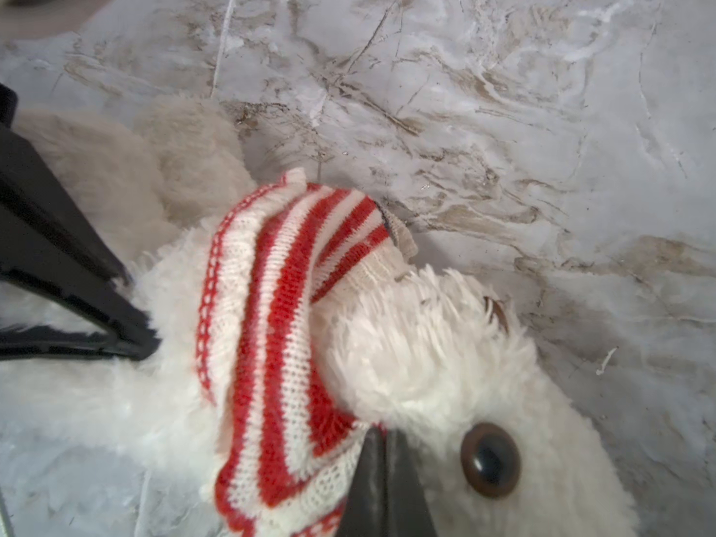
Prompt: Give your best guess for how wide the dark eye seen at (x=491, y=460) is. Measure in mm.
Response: 15 mm

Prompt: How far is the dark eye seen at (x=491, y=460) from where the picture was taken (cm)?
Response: 8.1 cm

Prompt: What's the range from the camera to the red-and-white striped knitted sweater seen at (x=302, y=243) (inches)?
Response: 4.5 in

